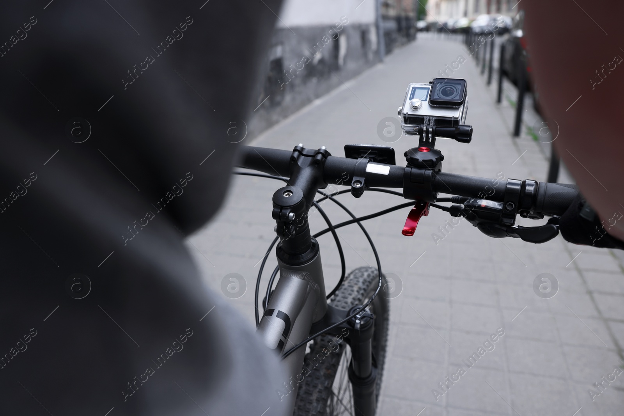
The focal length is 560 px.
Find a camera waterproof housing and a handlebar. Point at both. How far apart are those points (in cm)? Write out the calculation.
Camera waterproof housing: at (436, 111), depth ≈ 60.7 cm
Handlebar: at (421, 181), depth ≈ 61.0 cm
Offset across the image ≈ 7.7 cm
Depth offset = 61.0 - 60.7 = 0.3 cm
Straight-line distance = sqrt(offset across the image^2 + depth offset^2) = sqrt(7.7^2 + 0.3^2) = 7.7 cm
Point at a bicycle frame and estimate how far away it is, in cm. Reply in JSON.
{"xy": [294, 316], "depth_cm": 66.2}
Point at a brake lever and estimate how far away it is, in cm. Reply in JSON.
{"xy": [523, 231], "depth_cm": 58.7}
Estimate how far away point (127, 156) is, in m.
0.341
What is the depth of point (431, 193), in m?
0.616
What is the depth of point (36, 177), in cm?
33.4
